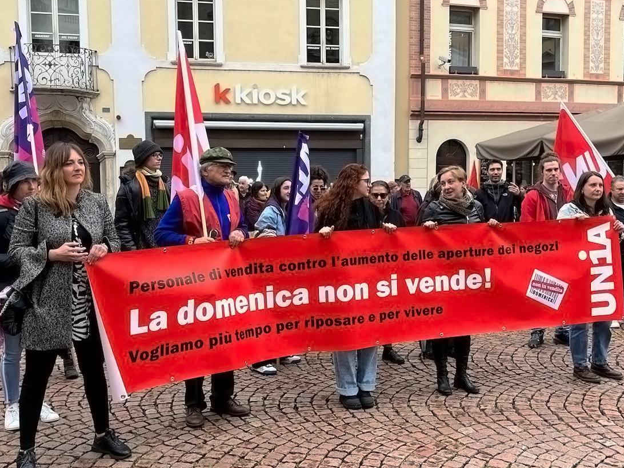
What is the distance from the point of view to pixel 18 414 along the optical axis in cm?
497

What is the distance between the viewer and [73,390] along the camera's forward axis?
5.90 metres

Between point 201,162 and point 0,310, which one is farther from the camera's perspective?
point 201,162

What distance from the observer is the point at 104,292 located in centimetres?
425

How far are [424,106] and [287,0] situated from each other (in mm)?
4484

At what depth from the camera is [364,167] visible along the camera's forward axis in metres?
5.28

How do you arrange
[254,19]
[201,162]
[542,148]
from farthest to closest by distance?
[254,19] → [542,148] → [201,162]

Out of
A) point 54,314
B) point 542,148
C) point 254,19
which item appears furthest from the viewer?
point 254,19

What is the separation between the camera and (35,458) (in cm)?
412

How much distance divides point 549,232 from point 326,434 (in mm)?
2536

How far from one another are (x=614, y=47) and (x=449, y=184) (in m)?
16.6

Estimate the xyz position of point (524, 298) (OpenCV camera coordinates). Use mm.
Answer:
(1775, 538, 5657)

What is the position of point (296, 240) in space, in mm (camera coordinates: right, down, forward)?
(-113, 45, 5030)

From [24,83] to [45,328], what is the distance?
424 cm

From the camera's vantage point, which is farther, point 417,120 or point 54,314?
point 417,120

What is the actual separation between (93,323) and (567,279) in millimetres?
3793

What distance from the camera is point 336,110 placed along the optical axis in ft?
57.9

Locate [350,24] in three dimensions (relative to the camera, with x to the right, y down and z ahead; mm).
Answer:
(991, -5344, 17475)

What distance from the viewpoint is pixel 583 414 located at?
498 cm

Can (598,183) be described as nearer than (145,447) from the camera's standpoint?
No

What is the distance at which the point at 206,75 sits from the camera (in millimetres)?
16757

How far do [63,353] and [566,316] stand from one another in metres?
3.95

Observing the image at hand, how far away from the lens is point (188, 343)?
4.64 meters
